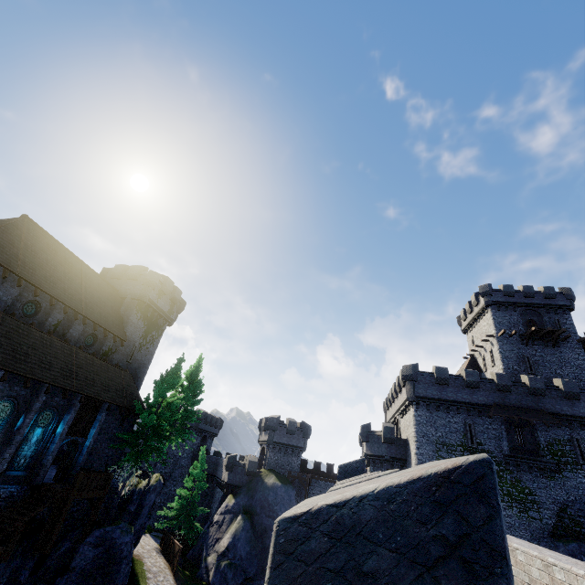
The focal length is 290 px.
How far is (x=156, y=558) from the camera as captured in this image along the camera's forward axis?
29609 millimetres

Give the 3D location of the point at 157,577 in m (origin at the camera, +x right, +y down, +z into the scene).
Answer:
(-12.34, 26.07, 26.78)

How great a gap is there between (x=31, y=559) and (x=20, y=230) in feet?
71.8

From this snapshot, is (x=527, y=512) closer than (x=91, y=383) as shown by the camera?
No

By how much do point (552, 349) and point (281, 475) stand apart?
3907 centimetres

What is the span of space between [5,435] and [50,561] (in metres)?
8.91

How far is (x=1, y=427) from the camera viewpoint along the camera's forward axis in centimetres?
1747

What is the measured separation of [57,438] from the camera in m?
20.5

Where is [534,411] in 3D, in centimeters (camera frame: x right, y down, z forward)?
(2413, 1190, 2919)

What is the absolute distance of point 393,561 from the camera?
1535 millimetres

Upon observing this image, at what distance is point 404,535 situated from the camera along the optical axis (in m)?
1.58

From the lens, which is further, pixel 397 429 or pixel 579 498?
pixel 397 429

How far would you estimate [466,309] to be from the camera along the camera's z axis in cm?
4784

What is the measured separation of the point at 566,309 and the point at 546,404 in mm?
17981

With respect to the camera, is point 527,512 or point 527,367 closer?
point 527,512

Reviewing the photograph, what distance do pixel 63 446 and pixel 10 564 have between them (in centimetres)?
1590

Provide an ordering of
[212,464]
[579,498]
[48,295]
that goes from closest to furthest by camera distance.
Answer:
[48,295] < [579,498] < [212,464]

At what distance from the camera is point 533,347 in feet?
125

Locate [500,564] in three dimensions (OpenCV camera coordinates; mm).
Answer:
(1047, 1369, 1473)

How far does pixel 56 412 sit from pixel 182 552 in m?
28.7

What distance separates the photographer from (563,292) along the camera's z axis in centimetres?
4100

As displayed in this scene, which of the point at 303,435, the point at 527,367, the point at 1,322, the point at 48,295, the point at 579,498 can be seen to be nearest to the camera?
the point at 1,322

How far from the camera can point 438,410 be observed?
102 ft
